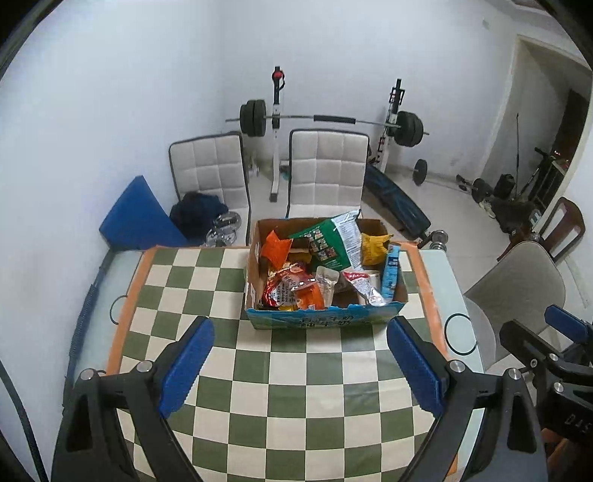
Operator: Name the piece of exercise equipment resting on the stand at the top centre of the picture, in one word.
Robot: Barbell
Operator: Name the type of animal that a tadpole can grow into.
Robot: A tadpole can grow into a frog.
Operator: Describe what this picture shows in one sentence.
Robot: A robot's grippers reach over a table with a green-and-cream checkered cloth and an open box of snack packets, with chairs and a barbell on a rack behind it.
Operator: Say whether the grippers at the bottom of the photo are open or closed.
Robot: The grippers look open.
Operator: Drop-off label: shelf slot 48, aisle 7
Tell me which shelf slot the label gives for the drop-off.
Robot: The label gives shelf slot 48.
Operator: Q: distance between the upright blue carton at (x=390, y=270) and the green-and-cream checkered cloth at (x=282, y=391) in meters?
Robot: 0.348
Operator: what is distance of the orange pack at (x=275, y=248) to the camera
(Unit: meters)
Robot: 0.541
